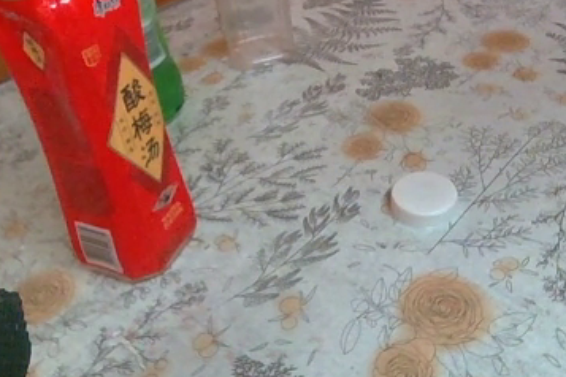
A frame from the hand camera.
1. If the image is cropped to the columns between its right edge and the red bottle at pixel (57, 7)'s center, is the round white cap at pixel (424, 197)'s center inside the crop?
yes
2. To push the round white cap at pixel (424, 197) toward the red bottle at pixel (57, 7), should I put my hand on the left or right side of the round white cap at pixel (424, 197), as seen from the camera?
right
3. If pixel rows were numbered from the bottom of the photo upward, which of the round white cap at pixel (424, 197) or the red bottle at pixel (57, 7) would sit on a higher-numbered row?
the red bottle
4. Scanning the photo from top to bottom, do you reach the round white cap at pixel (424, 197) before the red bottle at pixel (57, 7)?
no
